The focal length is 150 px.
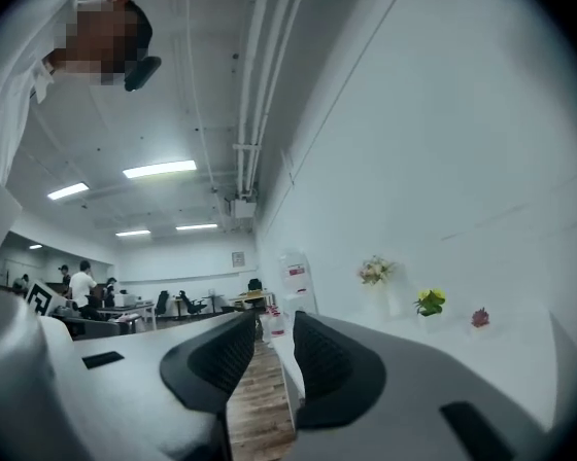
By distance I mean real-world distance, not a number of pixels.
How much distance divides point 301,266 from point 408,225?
46.04 inches

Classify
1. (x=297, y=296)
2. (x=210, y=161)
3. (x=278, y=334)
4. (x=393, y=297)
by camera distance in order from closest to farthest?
(x=393, y=297) → (x=297, y=296) → (x=278, y=334) → (x=210, y=161)

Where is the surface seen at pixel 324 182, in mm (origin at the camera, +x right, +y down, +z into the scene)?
(294, -394, 1226)

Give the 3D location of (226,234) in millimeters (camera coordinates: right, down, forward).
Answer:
(-2358, 134, 5537)

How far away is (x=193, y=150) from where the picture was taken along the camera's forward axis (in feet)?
8.272

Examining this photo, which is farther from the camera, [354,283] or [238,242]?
[238,242]

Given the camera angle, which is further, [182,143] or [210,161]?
[210,161]

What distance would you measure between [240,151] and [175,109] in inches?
55.07

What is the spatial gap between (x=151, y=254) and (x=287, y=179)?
5694 mm

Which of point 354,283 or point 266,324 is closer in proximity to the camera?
point 354,283

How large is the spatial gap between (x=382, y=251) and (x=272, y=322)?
209.2 cm

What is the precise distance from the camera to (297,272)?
1.589m

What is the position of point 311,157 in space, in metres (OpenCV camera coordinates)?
(0.224, -0.686, 1.374)

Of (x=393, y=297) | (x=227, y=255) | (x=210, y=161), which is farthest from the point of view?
(x=227, y=255)

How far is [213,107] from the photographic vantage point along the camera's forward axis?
191.7 centimetres

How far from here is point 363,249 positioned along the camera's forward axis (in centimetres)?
87.9

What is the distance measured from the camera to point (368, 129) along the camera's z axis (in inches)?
28.77

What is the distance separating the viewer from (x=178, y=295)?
434.1cm

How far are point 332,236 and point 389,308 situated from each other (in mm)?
667

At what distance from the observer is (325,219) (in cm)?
126.2

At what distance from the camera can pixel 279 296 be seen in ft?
9.566

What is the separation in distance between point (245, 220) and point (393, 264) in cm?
503.3

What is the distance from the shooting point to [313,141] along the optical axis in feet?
4.274
